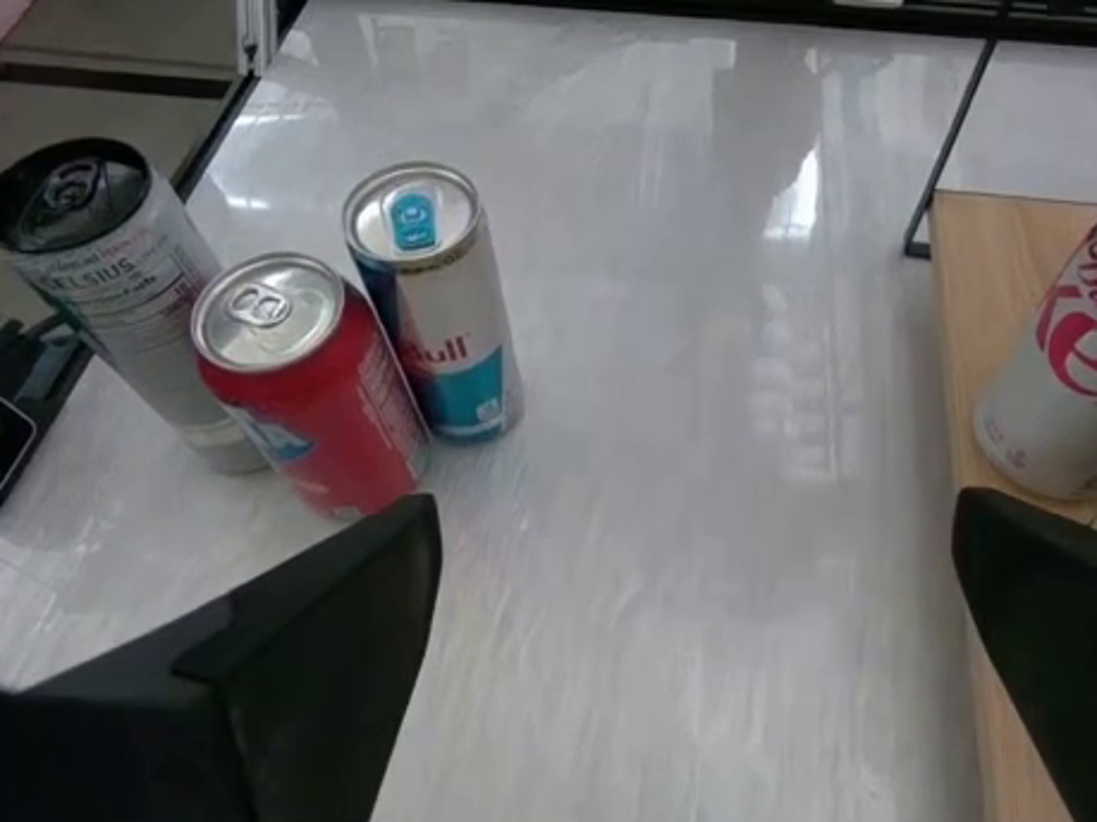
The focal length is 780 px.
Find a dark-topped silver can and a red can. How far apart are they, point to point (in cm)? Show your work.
Dark-topped silver can: at (108, 283), depth ≈ 25.7 cm
Red can: at (307, 388), depth ≈ 26.6 cm
Gap across the image ≈ 7.3 cm
Depth gap = 26.6 − 25.7 = 0.9 cm
Distance = √(gap across the image² + depth gap²) = √(7.3² + 0.9²) = 7.4 cm
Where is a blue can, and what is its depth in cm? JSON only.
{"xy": [436, 299], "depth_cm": 28.9}
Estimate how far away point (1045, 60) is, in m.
0.553
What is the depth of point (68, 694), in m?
0.056
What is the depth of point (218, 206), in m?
0.473
